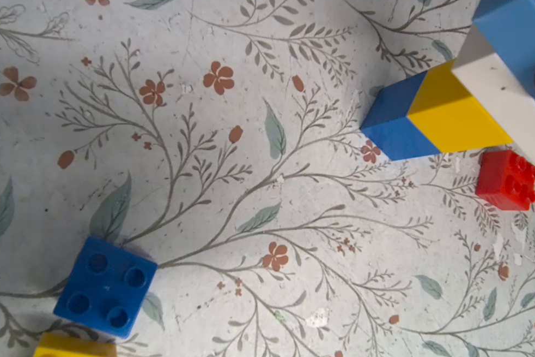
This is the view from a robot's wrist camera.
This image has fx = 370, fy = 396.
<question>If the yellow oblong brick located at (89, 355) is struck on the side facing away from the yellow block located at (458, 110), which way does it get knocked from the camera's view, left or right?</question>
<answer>Right</answer>
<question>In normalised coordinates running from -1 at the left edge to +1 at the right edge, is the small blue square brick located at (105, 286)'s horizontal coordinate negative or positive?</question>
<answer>Negative</answer>
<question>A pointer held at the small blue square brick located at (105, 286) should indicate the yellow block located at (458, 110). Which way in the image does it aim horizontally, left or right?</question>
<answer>Right</answer>
